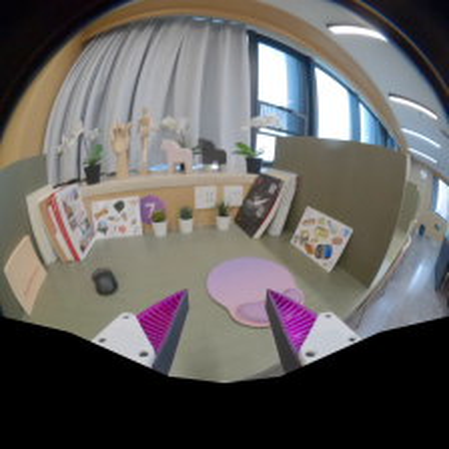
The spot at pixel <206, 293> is 0.0 in above the table.
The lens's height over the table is 12.1 in.
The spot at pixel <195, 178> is 8.0 in above the table.
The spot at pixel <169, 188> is 6.6 in above the table.
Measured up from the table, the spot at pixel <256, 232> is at 1.0 in.
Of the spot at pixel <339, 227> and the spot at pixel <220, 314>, the spot at pixel <339, 227> is higher.
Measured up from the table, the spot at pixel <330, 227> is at 4.6 in.
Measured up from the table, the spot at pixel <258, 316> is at 0.6 in.
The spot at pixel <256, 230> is 1.3 in above the table.
